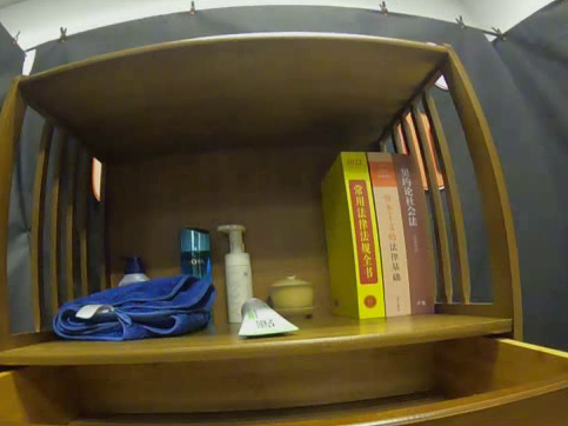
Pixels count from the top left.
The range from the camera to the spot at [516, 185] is 119 cm.
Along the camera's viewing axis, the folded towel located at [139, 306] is 43 cm out.
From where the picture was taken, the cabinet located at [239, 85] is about 54 cm away.
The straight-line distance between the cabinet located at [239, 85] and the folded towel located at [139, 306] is 38 cm.
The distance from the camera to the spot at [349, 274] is 56 cm.
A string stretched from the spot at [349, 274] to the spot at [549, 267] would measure 97 cm.
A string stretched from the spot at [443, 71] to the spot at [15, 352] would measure 67 cm.
